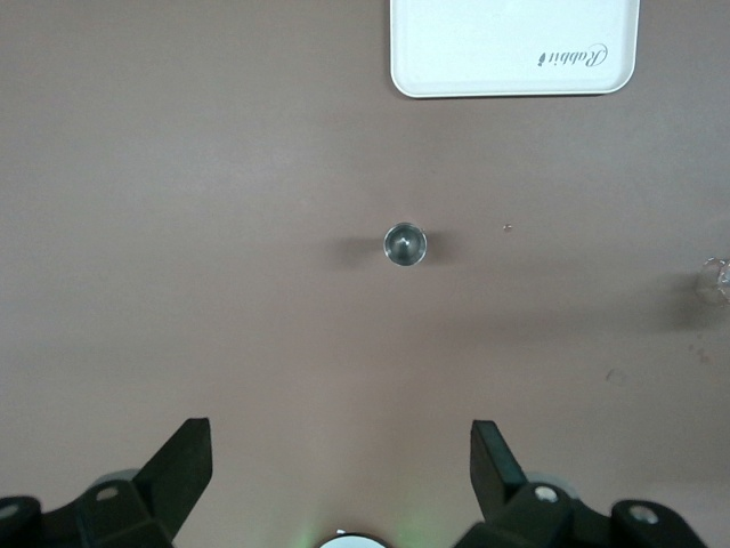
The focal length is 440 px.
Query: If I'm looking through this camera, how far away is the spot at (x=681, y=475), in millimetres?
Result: 653 millimetres
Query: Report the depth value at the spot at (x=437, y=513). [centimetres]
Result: 67.2 centimetres
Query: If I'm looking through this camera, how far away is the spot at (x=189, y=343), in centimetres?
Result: 63.8 centimetres
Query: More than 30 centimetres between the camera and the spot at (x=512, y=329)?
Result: yes
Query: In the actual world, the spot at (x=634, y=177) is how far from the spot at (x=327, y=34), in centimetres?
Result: 44.7 centimetres
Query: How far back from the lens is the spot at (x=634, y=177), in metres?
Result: 0.587 metres
